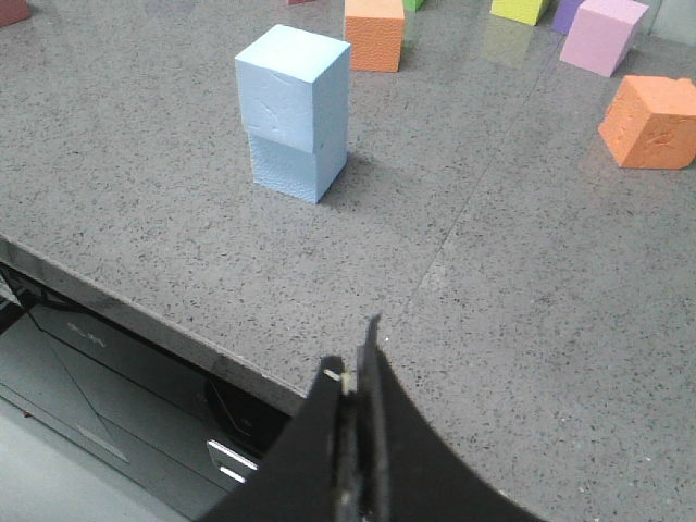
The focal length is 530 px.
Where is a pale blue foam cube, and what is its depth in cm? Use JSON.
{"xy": [294, 71], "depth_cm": 35.5}
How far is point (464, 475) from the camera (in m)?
0.071
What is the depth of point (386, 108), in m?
0.539
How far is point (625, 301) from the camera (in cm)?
38.9
